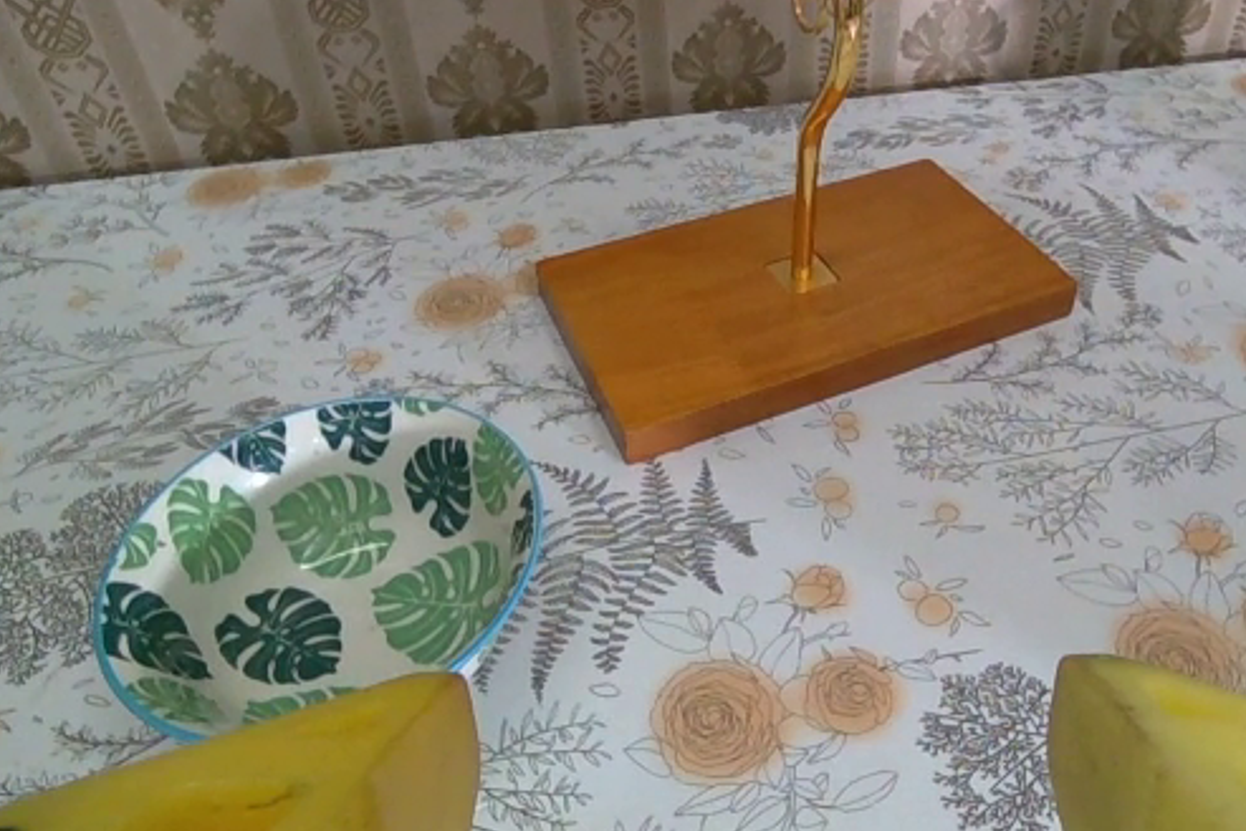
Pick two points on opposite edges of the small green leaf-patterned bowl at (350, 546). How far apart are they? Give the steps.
Actual size: about 12.2 cm
Opposite edges: (94, 611), (539, 504)
Size in the image = sqrt((539 - 94)^2 + (611 - 504)^2) = 458 px
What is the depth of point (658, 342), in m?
0.404
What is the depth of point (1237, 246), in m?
0.481
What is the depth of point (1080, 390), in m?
0.405
